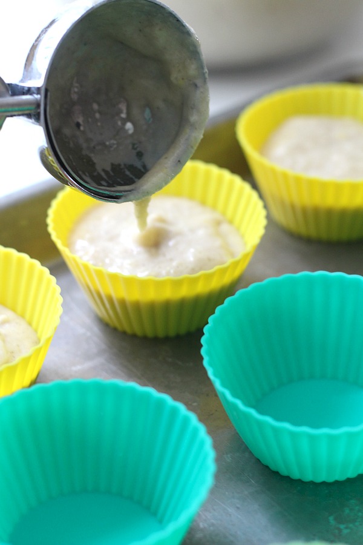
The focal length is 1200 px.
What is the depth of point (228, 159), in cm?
46.9
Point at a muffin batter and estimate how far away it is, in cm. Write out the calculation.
Pixel: (155, 237)
Opposite edges: (69, 236), (242, 240)
Apparent span = sqrt((242 - 69)^2 + (240 - 236)^2) = 173 px
True span ≈ 5.7 cm
Depth = focal length * true span / apparent span = 1200 * 5.7 / 173 = 39.5 cm
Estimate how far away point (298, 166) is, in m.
0.436
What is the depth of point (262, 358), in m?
0.364
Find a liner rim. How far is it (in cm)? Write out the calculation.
Pixel: (153, 278)
Opposite edges: (55, 243), (262, 234)
Apparent span = sqrt((262 - 55)^2 + (243 - 234)^2) = 207 px
True span ≈ 6.6 cm
Depth = focal length * true span / apparent span = 1200 * 6.6 / 207 = 38.3 cm
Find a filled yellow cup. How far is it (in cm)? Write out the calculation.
Pixel: (165, 291)
Opposite edges: (85, 295), (265, 211)
Apparent span = sqrt((265 - 85)^2 + (295 - 211)^2) = 199 px
True span ≈ 6.3 cm
Depth = focal length * true span / apparent span = 1200 * 6.3 / 199 = 38.0 cm
